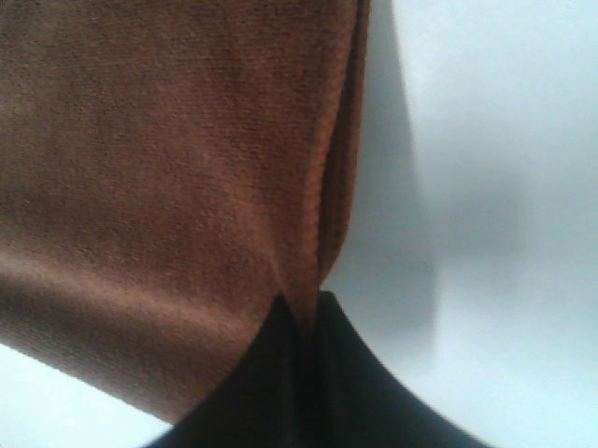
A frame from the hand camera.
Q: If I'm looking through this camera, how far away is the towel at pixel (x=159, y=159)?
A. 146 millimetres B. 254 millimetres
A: A
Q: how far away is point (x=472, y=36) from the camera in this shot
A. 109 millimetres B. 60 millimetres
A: A
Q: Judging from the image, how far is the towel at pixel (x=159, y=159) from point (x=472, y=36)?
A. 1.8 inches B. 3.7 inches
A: B
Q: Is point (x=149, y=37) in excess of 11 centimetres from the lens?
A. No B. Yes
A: B
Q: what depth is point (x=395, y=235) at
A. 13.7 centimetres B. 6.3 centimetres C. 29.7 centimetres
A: A
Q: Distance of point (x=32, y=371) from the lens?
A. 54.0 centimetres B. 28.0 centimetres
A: B
